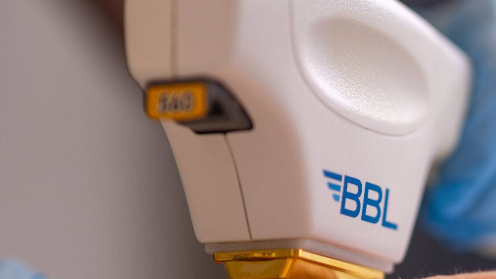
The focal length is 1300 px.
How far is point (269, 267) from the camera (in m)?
0.379
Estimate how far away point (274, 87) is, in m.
0.353
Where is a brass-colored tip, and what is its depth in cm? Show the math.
Location: (293, 269)
Edge pixels: (214, 258), (384, 276)
Size in the image = sqrt((384 - 214)^2 + (276 - 258)^2) = 171 px
True size: about 5.0 cm
Depth = focal length * true size / size in the image = 1300 * 5.0 / 171 = 38.0 cm
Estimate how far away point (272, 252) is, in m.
0.376
